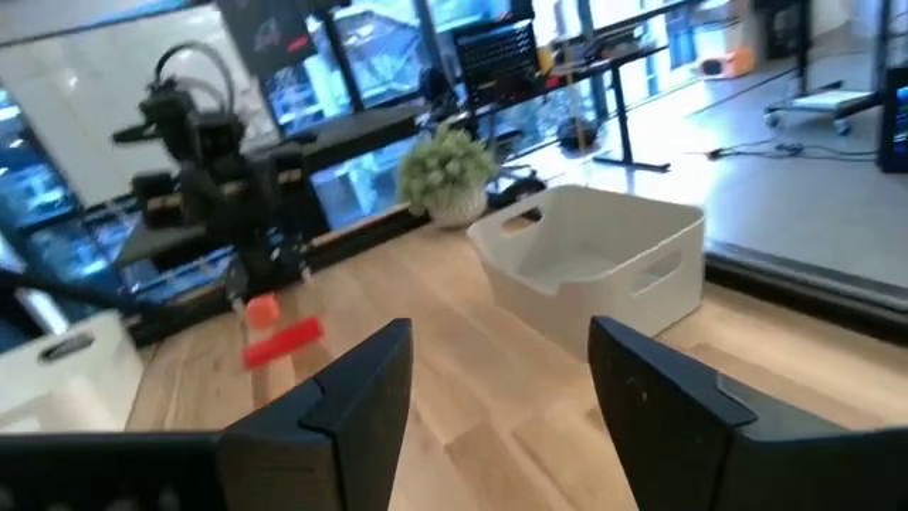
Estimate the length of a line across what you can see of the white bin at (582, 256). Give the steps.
True span ≈ 20.5 cm
Opposite edges: (498, 303), (703, 221)
Span in the image = √((703 - 498)² + (303 - 221)²) = 221 px
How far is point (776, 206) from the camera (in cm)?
229.6
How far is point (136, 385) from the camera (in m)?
0.53
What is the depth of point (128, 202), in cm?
287.5
